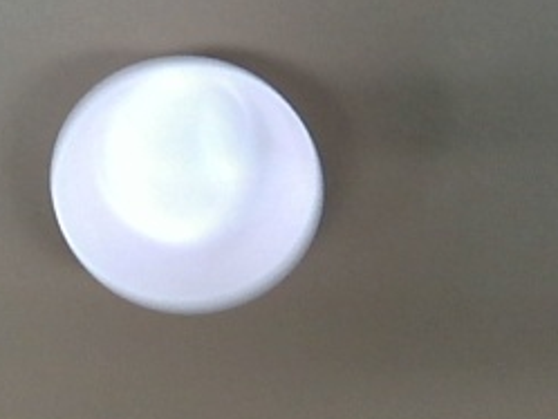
* **the pink bowl real width:** 0.127 m.
* **the pink bowl distance from viewpoint:** 0.427 m.
